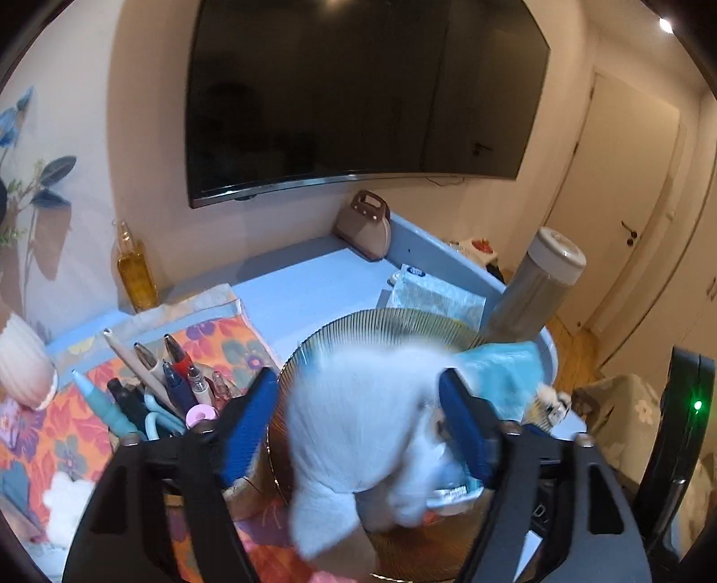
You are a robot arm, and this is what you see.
How far apart, point to point, are the surface at (421, 219) and the surface at (148, 263)? Use metres. 0.645 m
how far apart the surface at (564, 360) and the surface at (143, 169)
Use metres. 2.294 m
How far is the surface at (369, 181) away from the surface at (237, 250)? Use metres. 0.282 m
How much further from the lens than the surface at (541, 272) is the surface at (148, 263)? Use metres. 0.042 m
Between the surface at (237, 250) and the surface at (143, 169), which is further from where the shot was taken? the surface at (237, 250)
Range to the surface at (564, 360)? Use metres. 1.548 m
